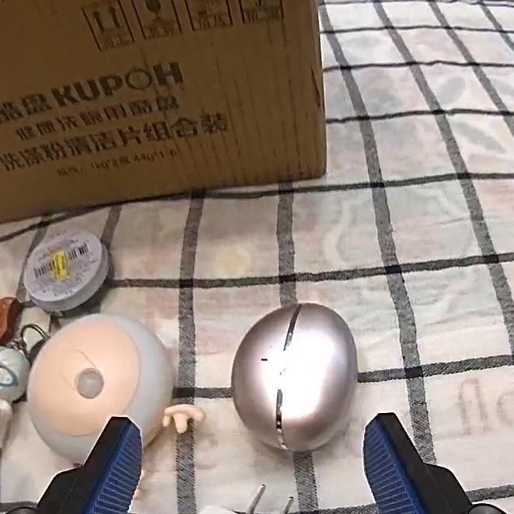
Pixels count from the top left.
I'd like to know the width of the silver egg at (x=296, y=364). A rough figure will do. 5 centimetres
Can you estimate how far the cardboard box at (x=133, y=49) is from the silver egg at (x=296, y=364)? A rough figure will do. 15 centimetres
